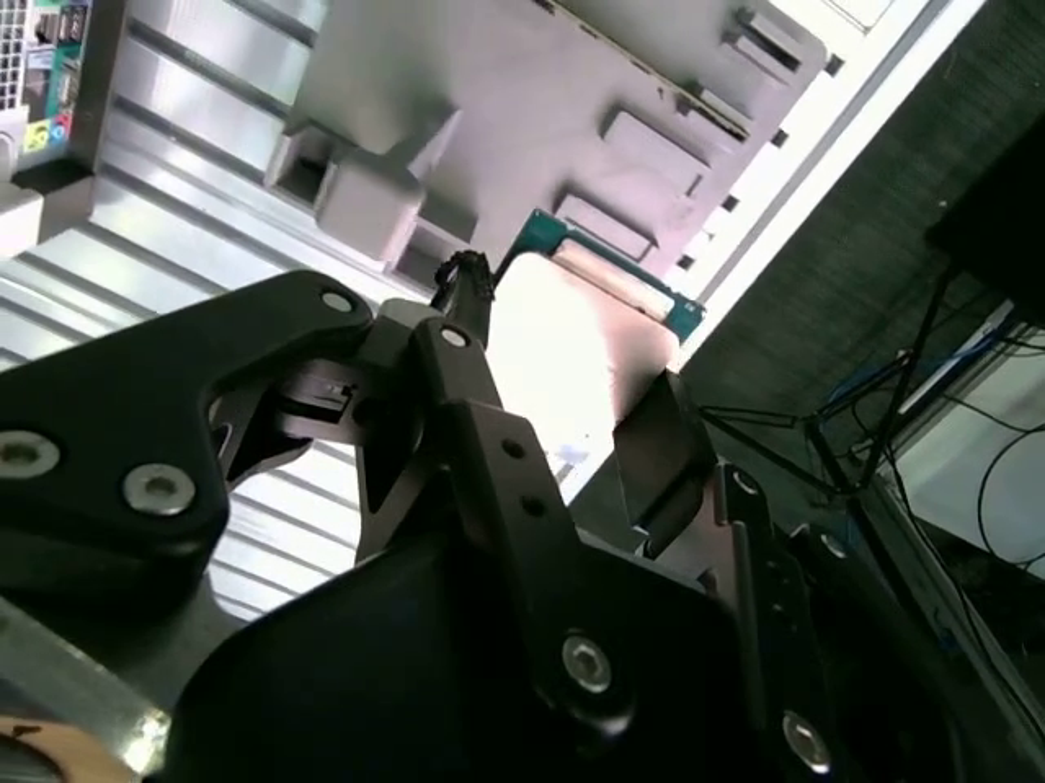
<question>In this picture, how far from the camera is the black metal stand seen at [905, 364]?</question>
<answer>about 1.218 m</answer>
